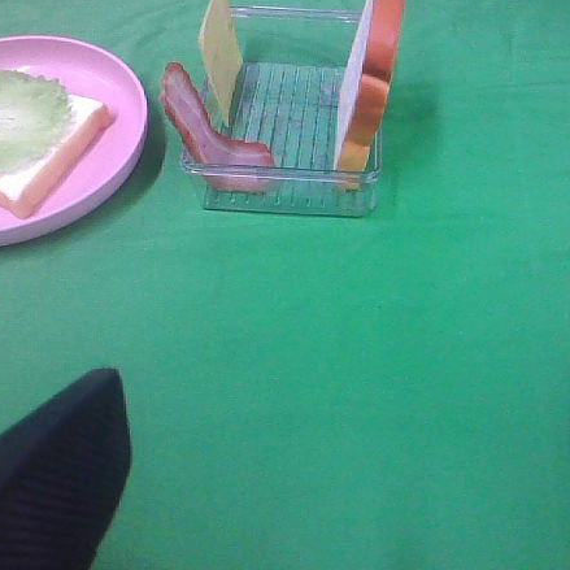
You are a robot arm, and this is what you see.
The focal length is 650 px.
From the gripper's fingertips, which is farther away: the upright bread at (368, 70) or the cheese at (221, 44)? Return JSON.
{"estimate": "cheese"}
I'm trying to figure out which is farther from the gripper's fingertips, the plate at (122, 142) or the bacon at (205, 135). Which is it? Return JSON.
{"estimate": "plate"}
